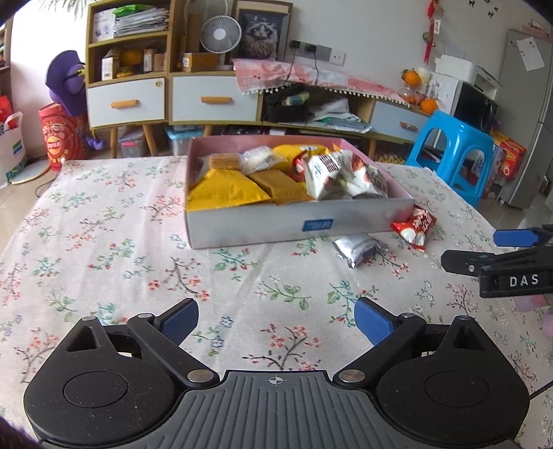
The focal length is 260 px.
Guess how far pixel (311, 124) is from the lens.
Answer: ~1.073 m
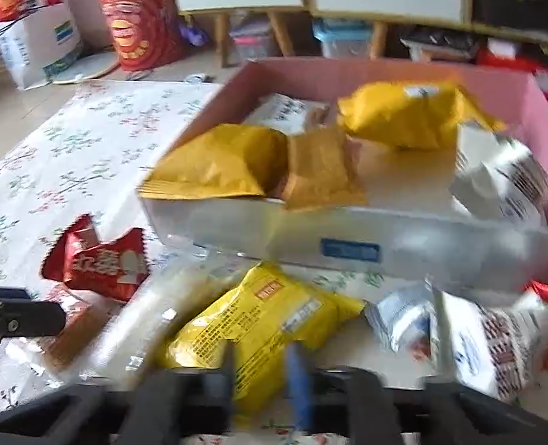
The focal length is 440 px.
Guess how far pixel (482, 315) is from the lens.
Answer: ~0.158 m
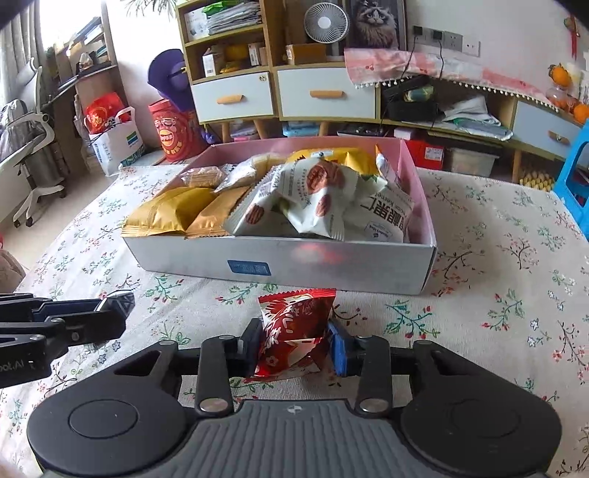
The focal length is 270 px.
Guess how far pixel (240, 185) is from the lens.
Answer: ~0.238 m
